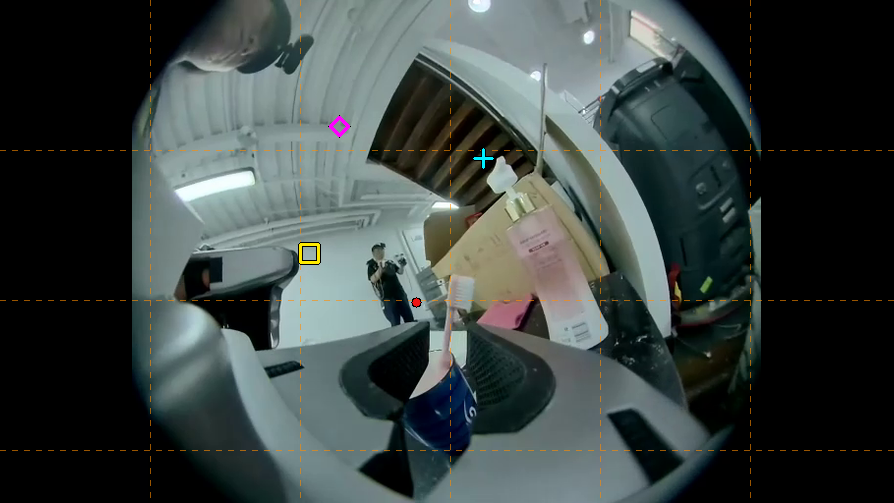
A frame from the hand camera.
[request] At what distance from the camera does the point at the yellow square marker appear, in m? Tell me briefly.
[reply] Approximately 1.91 m.
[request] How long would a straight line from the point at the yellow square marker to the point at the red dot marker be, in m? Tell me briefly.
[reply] roughly 2.04 m
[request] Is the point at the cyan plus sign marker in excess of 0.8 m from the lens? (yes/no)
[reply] Yes
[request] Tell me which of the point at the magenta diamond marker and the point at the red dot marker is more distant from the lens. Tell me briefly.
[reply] The point at the red dot marker is more distant.
